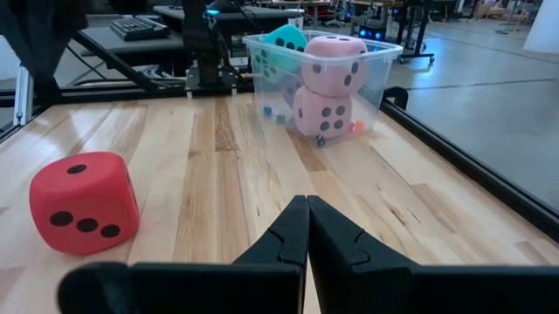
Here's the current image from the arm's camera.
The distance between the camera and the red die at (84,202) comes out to 258 mm.
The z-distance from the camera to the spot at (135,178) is 401 mm.
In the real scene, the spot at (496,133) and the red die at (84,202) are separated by 2993 mm, point to point.
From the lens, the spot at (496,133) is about 2422 mm away.
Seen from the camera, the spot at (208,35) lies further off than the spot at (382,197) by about 253 mm.
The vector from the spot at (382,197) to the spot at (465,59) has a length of 5301 mm.
